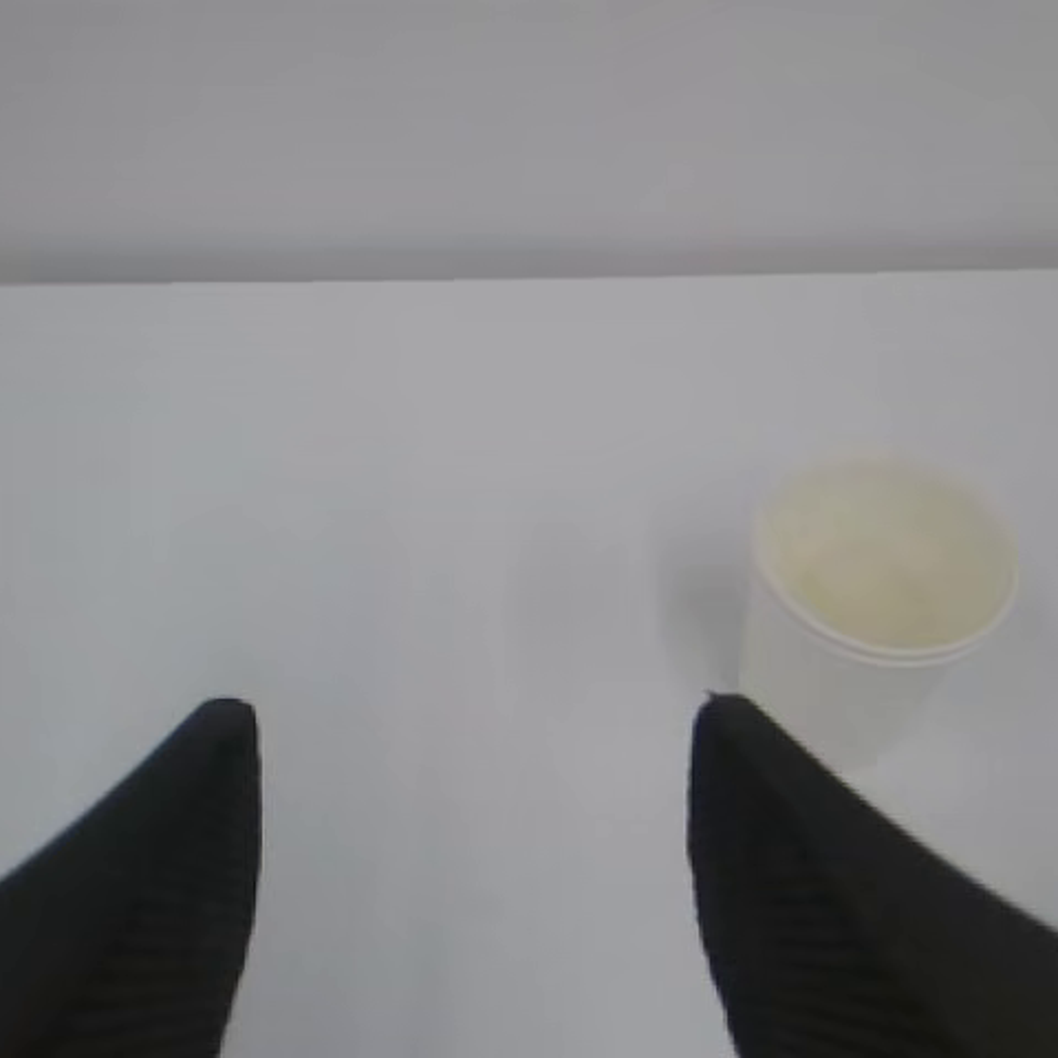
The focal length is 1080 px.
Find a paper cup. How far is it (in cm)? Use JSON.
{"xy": [882, 563], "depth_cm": 32.5}
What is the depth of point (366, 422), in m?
0.462
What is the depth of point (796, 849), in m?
0.087
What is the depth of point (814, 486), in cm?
32.1
